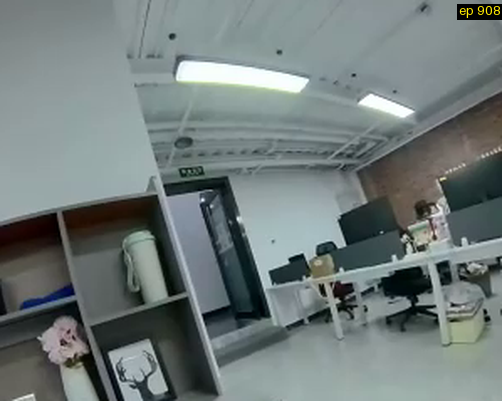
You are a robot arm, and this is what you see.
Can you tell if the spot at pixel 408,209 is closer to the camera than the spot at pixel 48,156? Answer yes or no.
No.
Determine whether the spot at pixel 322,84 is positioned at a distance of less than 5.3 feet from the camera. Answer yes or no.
No.
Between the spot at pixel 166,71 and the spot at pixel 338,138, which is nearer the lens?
The spot at pixel 166,71.
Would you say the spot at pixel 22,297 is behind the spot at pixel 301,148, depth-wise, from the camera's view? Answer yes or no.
No.
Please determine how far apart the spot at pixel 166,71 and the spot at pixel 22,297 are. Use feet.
6.9 feet.
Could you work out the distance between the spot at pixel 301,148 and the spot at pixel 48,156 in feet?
13.7 feet.
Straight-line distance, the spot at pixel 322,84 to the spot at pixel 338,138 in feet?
4.5 feet.
